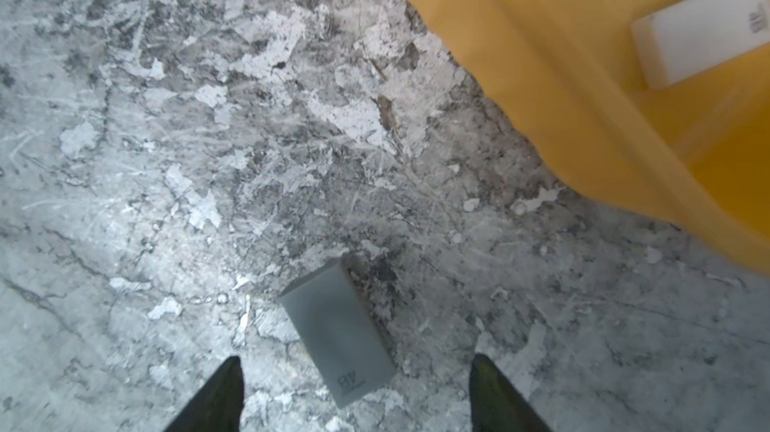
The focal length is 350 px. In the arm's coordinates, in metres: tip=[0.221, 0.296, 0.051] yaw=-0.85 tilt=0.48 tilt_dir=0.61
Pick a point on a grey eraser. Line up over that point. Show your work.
Grey eraser: at (338, 332)
Going straight down, the gripper lands at: (356, 334)
Error right in the image ≈ -0.006 m
Error up in the image ≈ 0.001 m
Image right, in the arm's axes = (cos(yaw), sin(yaw)) = (cos(-0.85), sin(-0.85)) = (0.660, -0.751)
Image up, in the arm's axes = (-sin(yaw), cos(yaw)) = (0.751, 0.660)
Move = error right × image right + error up × image up = -0.006 × (0.660, -0.751) + 0.001 × (0.751, 0.660) = (-0.003, 0.005) m
Goal = tip + move = (0.221, 0.296) + (-0.003, 0.005) = (0.218, 0.301) m
Distance to move = √((-0.003)² + 0.005²) = 0.006 m
Lined up to begin with (within 0.02 m)? 0.006 < 0.02, so yes
